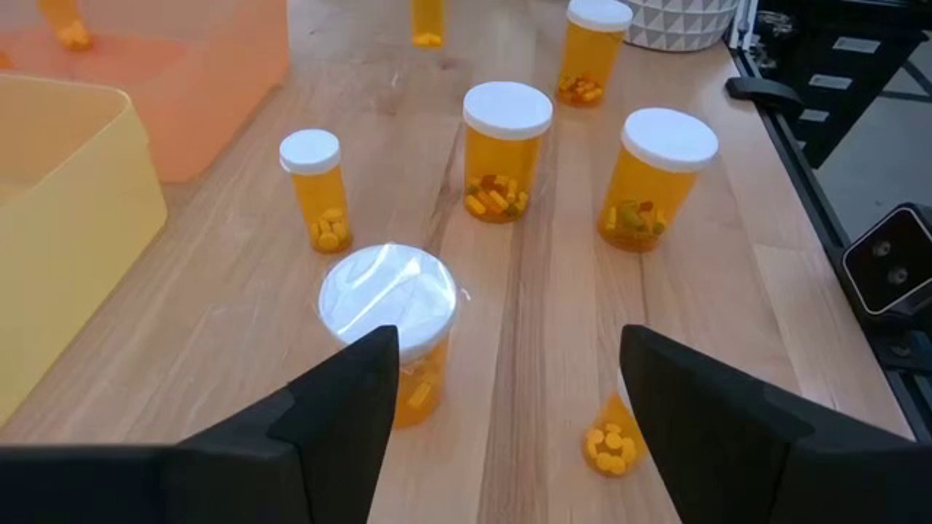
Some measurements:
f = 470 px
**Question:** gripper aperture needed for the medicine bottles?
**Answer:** approx. 38 millimetres

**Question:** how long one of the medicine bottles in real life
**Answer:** approx. 75 millimetres

